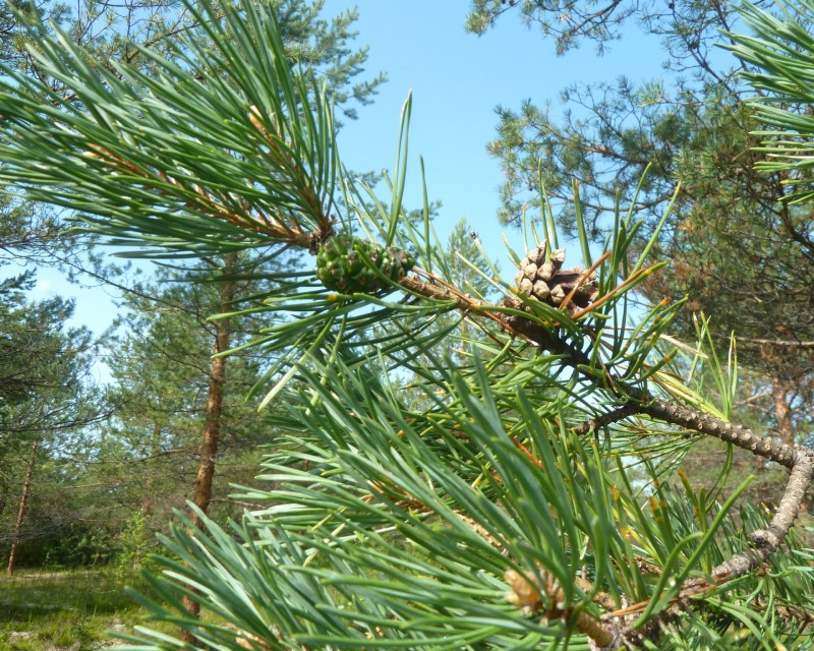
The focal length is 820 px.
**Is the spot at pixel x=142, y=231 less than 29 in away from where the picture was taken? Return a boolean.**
true

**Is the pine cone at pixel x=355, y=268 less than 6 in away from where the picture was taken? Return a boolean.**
false

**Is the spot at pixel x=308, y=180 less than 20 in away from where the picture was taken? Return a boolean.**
true

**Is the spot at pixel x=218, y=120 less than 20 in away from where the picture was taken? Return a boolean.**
true

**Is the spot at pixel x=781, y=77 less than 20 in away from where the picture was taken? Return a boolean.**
true

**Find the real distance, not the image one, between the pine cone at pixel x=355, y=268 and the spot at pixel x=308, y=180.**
Looks like 42 mm.

